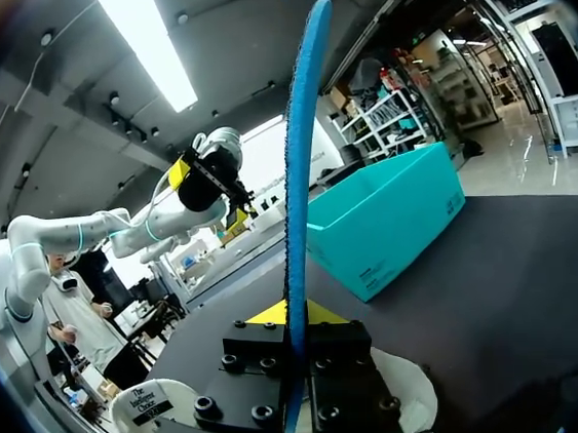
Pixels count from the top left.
Compare the spot at pixel (210, 90) with the spot at pixel (444, 378): which one is closer to the camera?
spot at pixel (444, 378)
From the spot at pixel (194, 270), how far is the spot at pixel (273, 78), in m? Just the number.
4.6
Say whether the spot at pixel (357, 252) sits closer to the lens than the spot at pixel (273, 78) does. Return a boolean.
True
How far away does the spot at pixel (385, 206) sit from the point where this was shot, in m? Just the number.
0.3
